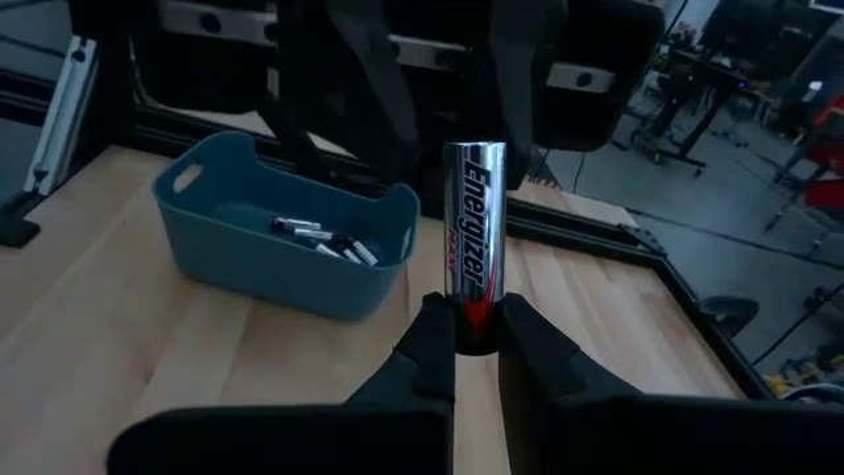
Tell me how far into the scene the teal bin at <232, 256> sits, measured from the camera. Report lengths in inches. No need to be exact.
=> Roughly 13 in.
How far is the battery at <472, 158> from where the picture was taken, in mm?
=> Roughly 92 mm.
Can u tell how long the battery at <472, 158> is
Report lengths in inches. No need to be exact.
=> Roughly 2 in.
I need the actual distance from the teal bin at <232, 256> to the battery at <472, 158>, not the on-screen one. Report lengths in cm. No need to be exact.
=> Roughly 29 cm.
